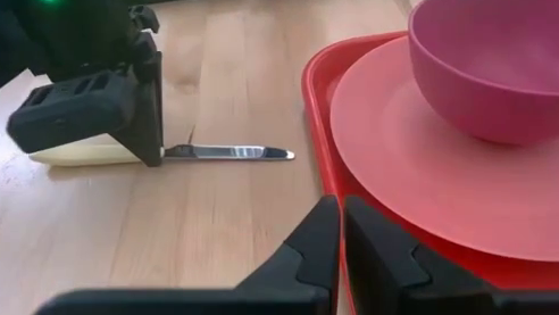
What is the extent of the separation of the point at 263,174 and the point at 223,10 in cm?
28.7

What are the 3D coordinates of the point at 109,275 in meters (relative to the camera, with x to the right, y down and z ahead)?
(-0.108, 0.076, 0.245)

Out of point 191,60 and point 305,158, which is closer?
point 305,158

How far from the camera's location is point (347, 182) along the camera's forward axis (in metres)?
0.253

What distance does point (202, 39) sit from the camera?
1.436 feet

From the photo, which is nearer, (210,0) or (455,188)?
(455,188)

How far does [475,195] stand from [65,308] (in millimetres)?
255

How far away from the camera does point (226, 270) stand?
236 mm

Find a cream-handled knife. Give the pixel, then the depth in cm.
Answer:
(192, 152), 31.1 cm

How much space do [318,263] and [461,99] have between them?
19.5cm

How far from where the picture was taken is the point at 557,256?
18.9 centimetres

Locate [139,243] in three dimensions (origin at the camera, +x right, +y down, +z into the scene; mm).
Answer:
(-95, 59, 258)

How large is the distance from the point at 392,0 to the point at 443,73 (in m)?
0.278

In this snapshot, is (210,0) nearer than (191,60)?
No

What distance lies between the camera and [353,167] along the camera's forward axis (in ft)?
0.819

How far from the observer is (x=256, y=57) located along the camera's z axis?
15.71 inches

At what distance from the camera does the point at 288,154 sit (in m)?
0.297

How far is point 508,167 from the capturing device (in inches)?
9.87
